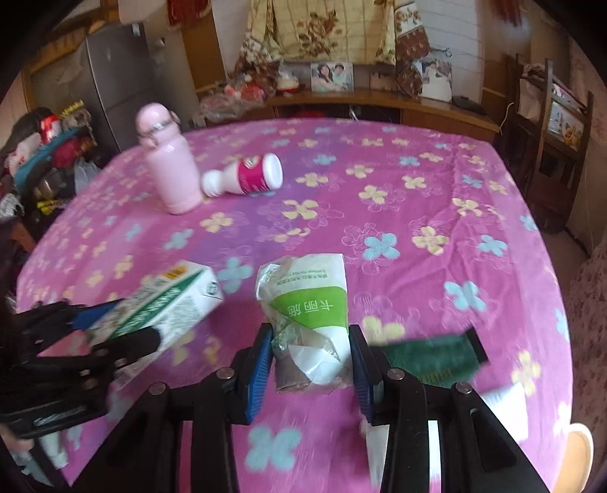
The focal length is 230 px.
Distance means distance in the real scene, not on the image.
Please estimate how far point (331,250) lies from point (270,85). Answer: Approx. 1357 mm.
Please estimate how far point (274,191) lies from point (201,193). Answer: Approx. 111 mm.
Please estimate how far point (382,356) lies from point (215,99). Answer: Approx. 1580 mm.
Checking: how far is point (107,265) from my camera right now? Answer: Approx. 259 mm.
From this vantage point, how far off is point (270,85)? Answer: Approx. 1048 mm.
